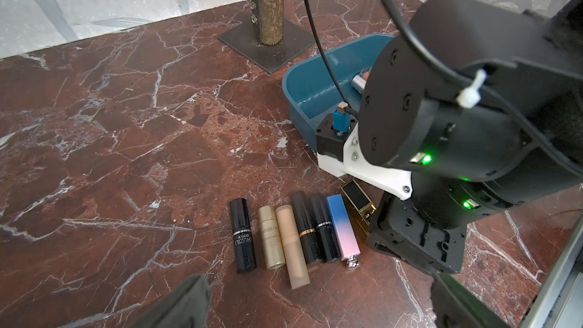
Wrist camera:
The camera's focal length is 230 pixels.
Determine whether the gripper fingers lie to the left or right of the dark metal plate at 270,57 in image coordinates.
right
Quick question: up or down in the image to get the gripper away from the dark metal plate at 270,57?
down
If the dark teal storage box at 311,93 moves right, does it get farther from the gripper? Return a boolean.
False
